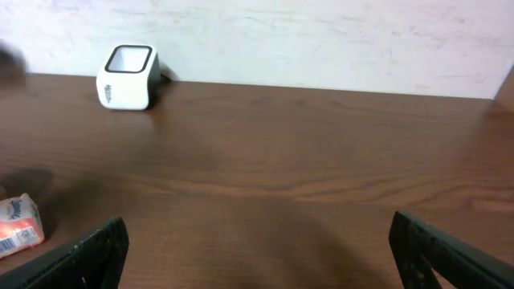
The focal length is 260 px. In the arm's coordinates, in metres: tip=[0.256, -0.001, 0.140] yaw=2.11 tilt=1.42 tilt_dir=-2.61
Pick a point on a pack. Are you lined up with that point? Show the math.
Pack: pixel (17, 225)
Where the gripper would land if it went straight down: below the picture
Offset right in the picture ~ -0.212 m
Offset up in the picture ~ 0.095 m
Picture right, in the arm's axes = (cos(yaw), sin(yaw)) = (cos(2.11), sin(2.11)) = (-0.513, 0.858)
Picture up, in the arm's axes = (-sin(yaw), cos(yaw)) = (-0.858, -0.513)
Move = offset right * picture right + offset up * picture up = -0.212 * (-0.513, 0.858) + 0.095 * (-0.858, -0.513) = (0.027, -0.231) m
Target = tip + move = (0.256, -0.001) + (0.027, -0.231) = (0.283, -0.232) m
Distance to move = sqrt(0.027**2 + (-0.231)**2) = 0.233 m
Lined up (within 0.02 m)? 0.233 >= 0.02, so no
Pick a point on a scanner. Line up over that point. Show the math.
Scanner: pixel (128, 76)
Where the gripper would land if it went straight down: below the picture
Offset right in the picture ~ -0.211 m
Offset up in the picture ~ 0.365 m
Picture right, in the arm's axes = (cos(yaw), sin(yaw)) = (cos(2.11), sin(2.11)) = (-0.513, 0.858)
Picture up, in the arm's axes = (-sin(yaw), cos(yaw)) = (-0.858, -0.513)
Move = offset right * picture right + offset up * picture up = -0.211 * (-0.513, 0.858) + 0.365 * (-0.858, -0.513) = (-0.205, -0.368) m
Target = tip + move = (0.256, -0.001) + (-0.205, -0.368) = (0.051, -0.369) m
Distance to move = sqrt((-0.205)**2 + (-0.368)**2) = 0.421 m
Lined up before moving (within 0.02 m)? 0.421 >= 0.02, so no
